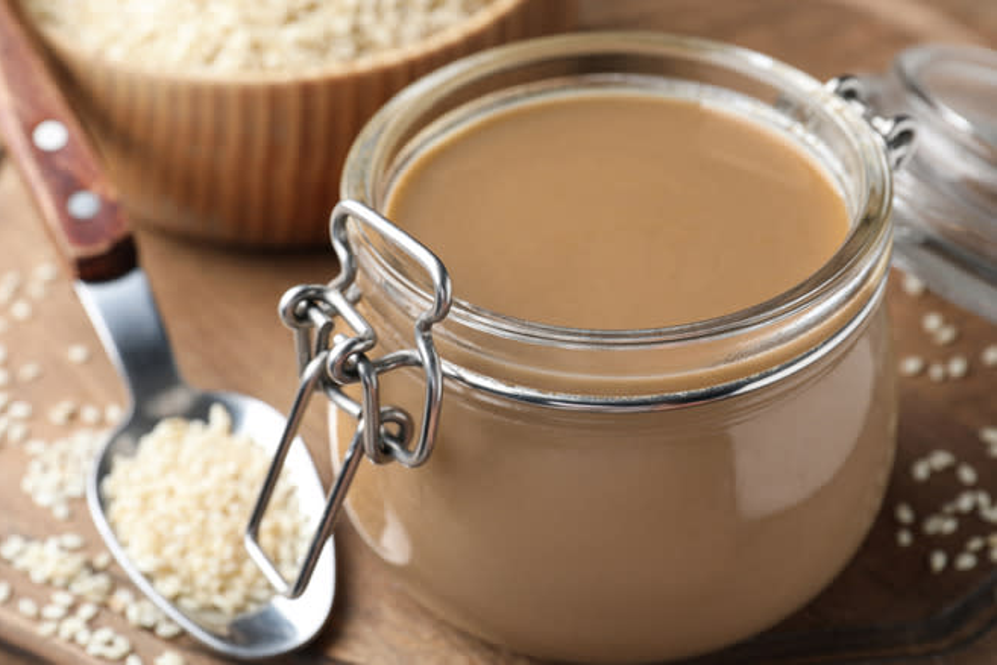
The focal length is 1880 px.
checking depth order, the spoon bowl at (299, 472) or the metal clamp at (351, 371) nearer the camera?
metal clamp

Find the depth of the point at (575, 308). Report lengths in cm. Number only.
29.1

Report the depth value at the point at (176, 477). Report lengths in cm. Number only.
34.6

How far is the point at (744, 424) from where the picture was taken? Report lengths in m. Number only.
0.285

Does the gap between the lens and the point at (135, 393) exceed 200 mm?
yes

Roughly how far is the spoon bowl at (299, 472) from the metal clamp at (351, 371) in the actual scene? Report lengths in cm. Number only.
7.2

